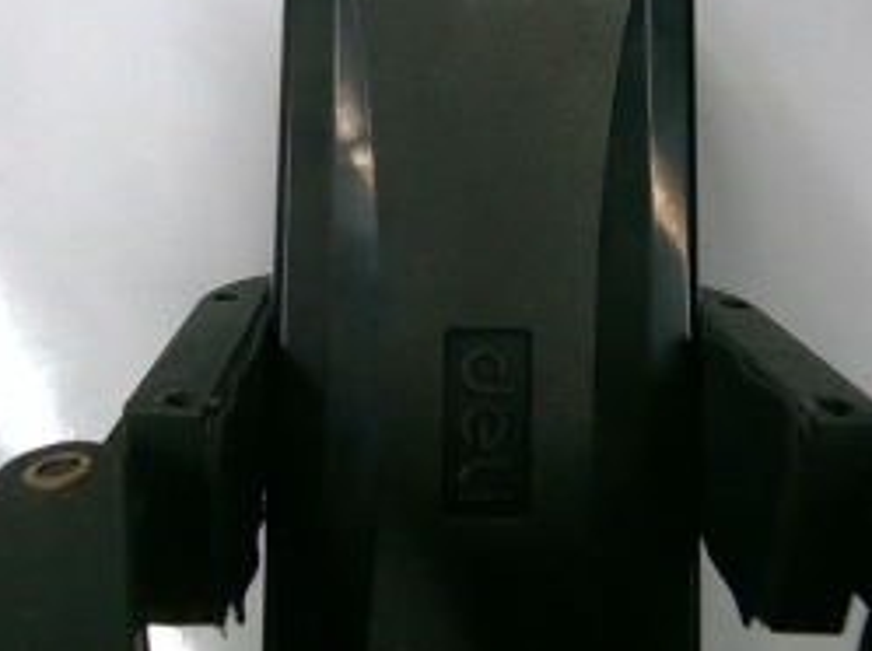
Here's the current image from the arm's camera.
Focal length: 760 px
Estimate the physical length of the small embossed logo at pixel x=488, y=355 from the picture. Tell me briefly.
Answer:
0.018 metres, roughly.
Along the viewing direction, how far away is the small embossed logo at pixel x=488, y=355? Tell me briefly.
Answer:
Somewhere near 0.076 metres.
